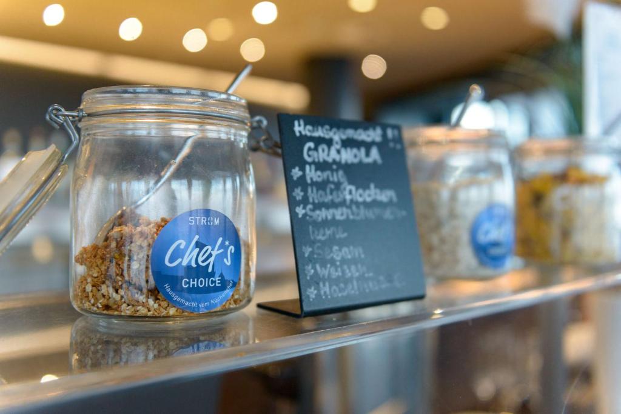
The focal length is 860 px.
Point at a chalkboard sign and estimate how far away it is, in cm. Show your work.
Location: (347, 214)
Edges: (335, 120), (361, 306)
Size in the image = sqrt((361 - 335)^2 + (306 - 120)^2) = 188 px
True size ≈ 13.7 cm
Depth = focal length * true size / size in the image = 860 * 13.7 / 188 = 62.7 cm
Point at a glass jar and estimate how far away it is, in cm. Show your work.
Location: (161, 203)
Edges: (161, 316), (163, 87)
Size in the image = sqrt((163 - 161)^2 + (316 - 87)^2) = 229 px
True size ≈ 14.8 cm
Depth = focal length * true size / size in the image = 860 * 14.8 / 229 = 55.6 cm
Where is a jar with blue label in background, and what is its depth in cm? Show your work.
Location: (462, 200)
Edges: (448, 127), (476, 277)
Size in the image = sqrt((476 - 448)^2 + (277 - 127)^2) = 153 px
True size ≈ 13.3 cm
Depth = focal length * true size / size in the image = 860 * 13.3 / 153 = 74.8 cm
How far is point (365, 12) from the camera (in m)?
0.902
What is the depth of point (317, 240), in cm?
59.9
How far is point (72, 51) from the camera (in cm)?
74.2
